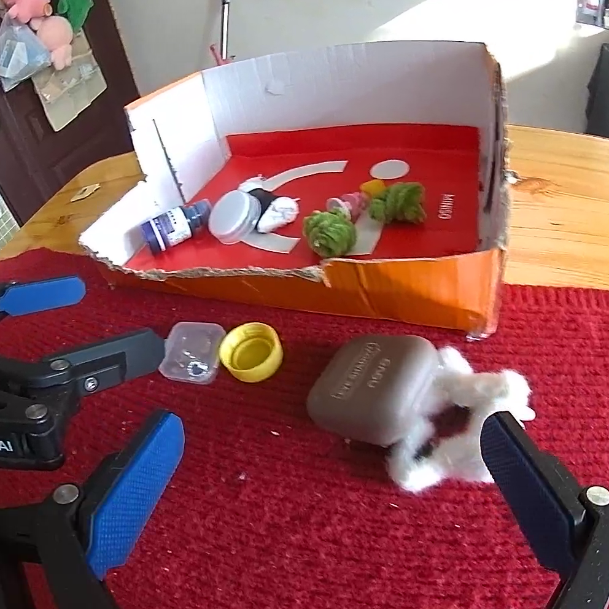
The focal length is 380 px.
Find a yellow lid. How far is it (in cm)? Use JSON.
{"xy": [252, 355], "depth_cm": 19.4}
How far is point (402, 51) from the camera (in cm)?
26.2
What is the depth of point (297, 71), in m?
0.303
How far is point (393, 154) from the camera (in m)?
0.324
